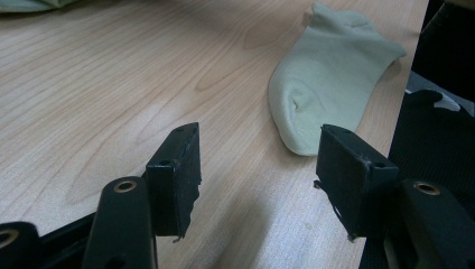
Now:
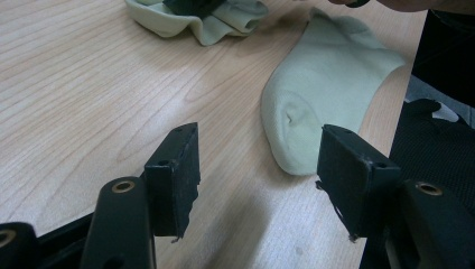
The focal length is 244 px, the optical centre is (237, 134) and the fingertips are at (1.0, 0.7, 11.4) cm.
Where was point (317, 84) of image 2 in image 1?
[321, 73]
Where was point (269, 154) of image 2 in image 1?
[277, 137]
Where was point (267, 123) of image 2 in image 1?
[274, 110]
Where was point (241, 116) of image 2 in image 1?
[250, 103]
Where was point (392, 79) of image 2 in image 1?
[394, 69]
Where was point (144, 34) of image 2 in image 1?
[155, 29]
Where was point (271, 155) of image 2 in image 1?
[279, 138]
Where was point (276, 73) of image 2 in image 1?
[281, 64]
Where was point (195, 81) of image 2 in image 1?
[205, 71]
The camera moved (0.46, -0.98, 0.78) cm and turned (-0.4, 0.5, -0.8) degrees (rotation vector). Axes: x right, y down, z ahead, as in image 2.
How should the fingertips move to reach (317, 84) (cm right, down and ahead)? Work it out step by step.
Same point in image 1: (321, 73)
Lens distortion: small, but the shift is too small to rely on once the turn is undone
Estimated depth ≈ 17.5 cm
Right of the camera = (x − centre x) × depth / focal length = (317 − 237) × 17.5 / 244 = 5.7 cm
Down from the camera = (y − centre y) × depth / focal length = (84 − 134) × 17.5 / 244 = -3.6 cm
From the fingertips = (right, down, depth) − fingertips = (5.7, -3.6, 17.5) − (1.0, 0.7, 11.4) = (4.7, -4.3, 6.1) cm
Between the fingers? no
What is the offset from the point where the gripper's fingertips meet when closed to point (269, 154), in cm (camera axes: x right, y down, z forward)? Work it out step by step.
Same point in image 1: (277, 137)
Lens distortion: small
With the camera's turn undone = (277, 137) rotated by (0.4, -0.5, 0.8) degrees = (275, 136)
Disparity in y = 136 − 154 = -18 px
Pixels from centre = 136 − 134 = 2 px
Depth = (focal length × move down − pixels from centre × move ahead) / disparity = (244 × (-0.98) − 2 × 0.78) / (-18) = (-239.12 − 1.56) / (-18) = -240.68 / (-18) = 13.4 cm
Right of the camera = (x − centre x) × depth / focal length = (269 − 237) × 13.4 / 244 = 1.8 cm
Down from the camera = (y − centre y) × depth / focal length = (154 − 134) × 13.4 / 244 = 1.1 cm
From the fingertips = (right, down, depth) − fingertips = (1.8, 1.1, 13.4) − (1.0, 0.7, 11.4) = (0.8, 0.4, 2.0) cm
Between the fingers? no
